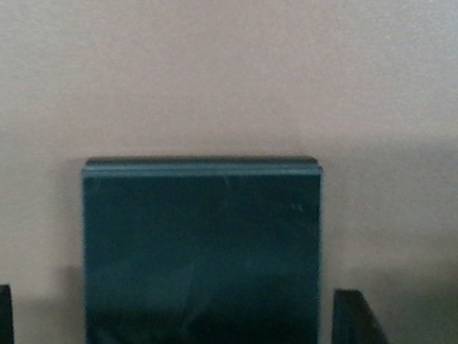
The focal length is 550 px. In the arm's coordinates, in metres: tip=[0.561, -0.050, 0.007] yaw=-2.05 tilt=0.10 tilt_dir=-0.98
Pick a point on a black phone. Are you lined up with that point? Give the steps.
Black phone: at (202, 286)
Where the gripper would land: (177, 301)
Error right in the image ≈ 0.007 m
Error up in the image ≈ 0.004 m
Image right, in the arm's axes = (cos(yaw), sin(yaw)) = (cos(-2.05), sin(-2.05)) = (-0.461, -0.887)
Image up, in the arm's axes = (-sin(yaw), cos(yaw)) = (0.887, -0.461)
Move = error right · image right + error up · image up = 0.007 · (-0.461, -0.887) + 0.004 · (0.887, -0.461) = (0.000, -0.008) m
New position = tip + move = (0.561, -0.050) + (0.000, -0.008) = (0.561, -0.058) m
Distance to move = √(0.000² + (-0.008)²) = 0.008 m
Lined up (within 0.02 m)? 0.008 < 0.02, so yes
